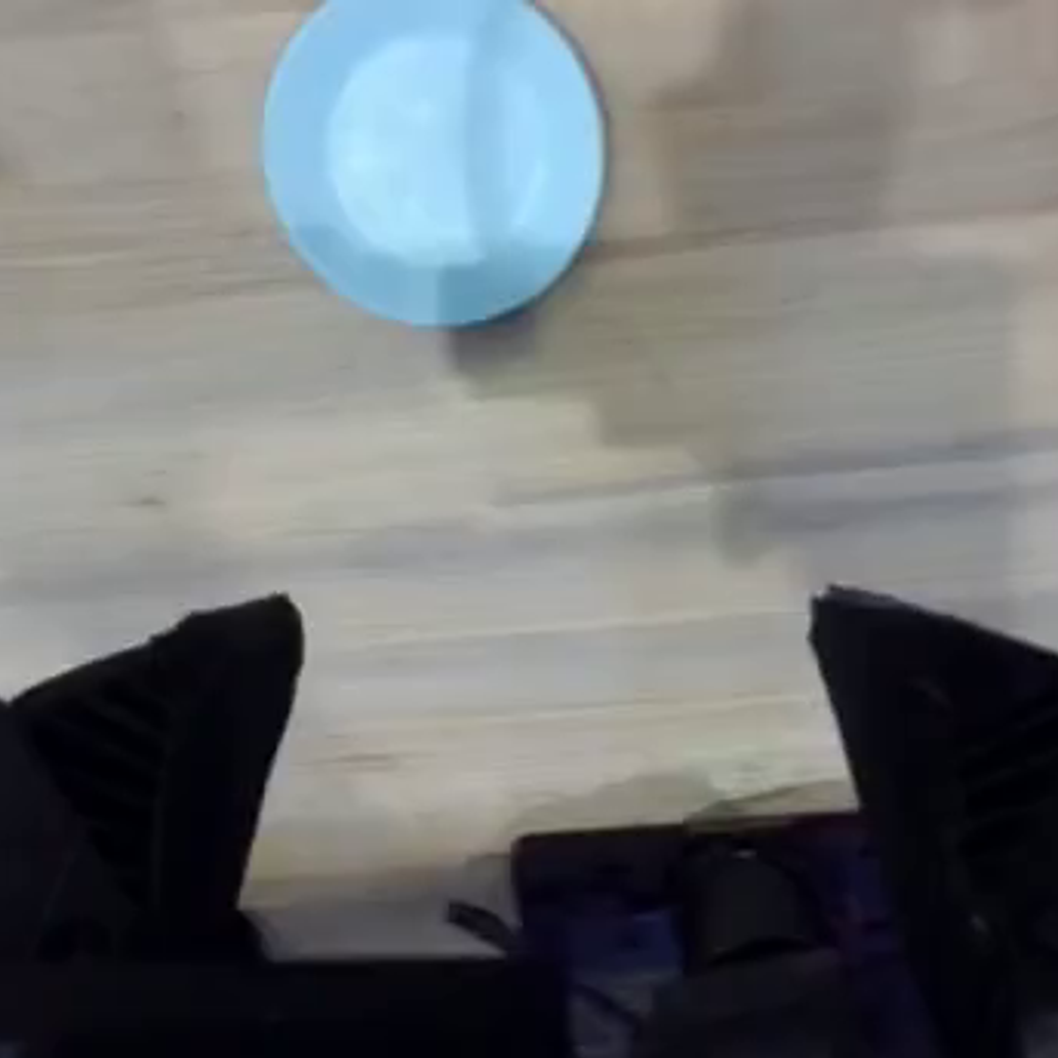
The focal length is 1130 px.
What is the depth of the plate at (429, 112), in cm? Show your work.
Real size ≈ 11.4 cm
Opposite edges: (266, 163), (604, 163)
Size in pixels = 604 - 266 = 338 px
Distance = focal length × real size / size in pixels = 1130 × 11.4 / 338 = 38.1 cm
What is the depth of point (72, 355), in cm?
41.5
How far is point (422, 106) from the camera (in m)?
0.374
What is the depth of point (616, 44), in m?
0.371
